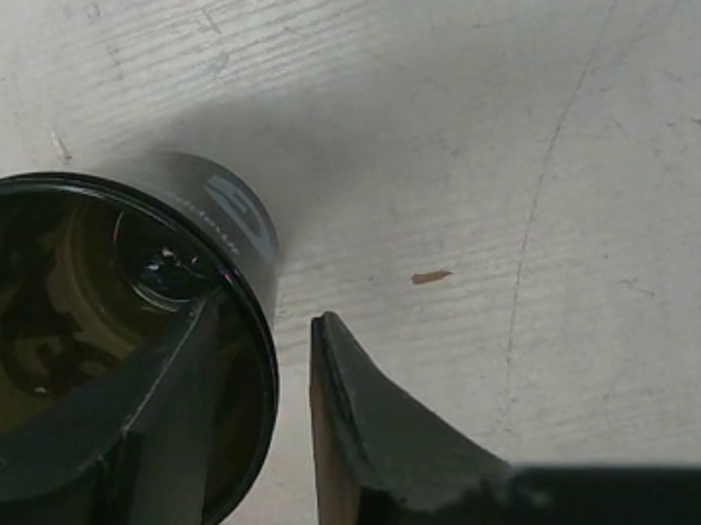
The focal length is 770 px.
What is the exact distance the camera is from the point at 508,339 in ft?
0.84

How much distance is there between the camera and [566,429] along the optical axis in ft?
0.87

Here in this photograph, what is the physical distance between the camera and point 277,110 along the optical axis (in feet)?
0.77

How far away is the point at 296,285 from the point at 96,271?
0.210ft

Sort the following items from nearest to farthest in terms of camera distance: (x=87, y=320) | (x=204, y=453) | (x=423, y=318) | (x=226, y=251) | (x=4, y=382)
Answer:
(x=204, y=453) < (x=226, y=251) < (x=4, y=382) < (x=87, y=320) < (x=423, y=318)

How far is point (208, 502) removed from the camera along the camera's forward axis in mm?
166

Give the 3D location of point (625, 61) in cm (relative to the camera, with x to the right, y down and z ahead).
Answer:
(7.8, -5.8, 22.5)

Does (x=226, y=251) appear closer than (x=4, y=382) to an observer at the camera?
Yes

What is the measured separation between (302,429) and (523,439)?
0.246ft

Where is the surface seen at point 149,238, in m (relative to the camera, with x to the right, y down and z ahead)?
(-0.062, -0.008, 0.234)

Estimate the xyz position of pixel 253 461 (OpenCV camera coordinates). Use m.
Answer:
(-0.020, 0.041, 0.161)

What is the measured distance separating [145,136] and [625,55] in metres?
0.15

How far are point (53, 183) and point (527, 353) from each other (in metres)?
0.17

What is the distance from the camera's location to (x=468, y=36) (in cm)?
22.5

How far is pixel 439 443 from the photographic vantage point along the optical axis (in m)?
0.08

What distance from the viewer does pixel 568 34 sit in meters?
0.22

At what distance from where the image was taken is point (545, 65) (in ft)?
0.74

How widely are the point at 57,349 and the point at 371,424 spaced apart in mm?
143

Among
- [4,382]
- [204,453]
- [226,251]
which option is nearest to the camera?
[204,453]

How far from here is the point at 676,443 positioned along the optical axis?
0.26 m

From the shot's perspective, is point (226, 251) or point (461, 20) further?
point (461, 20)

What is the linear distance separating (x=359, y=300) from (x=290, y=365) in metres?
0.03

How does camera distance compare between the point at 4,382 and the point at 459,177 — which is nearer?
the point at 4,382
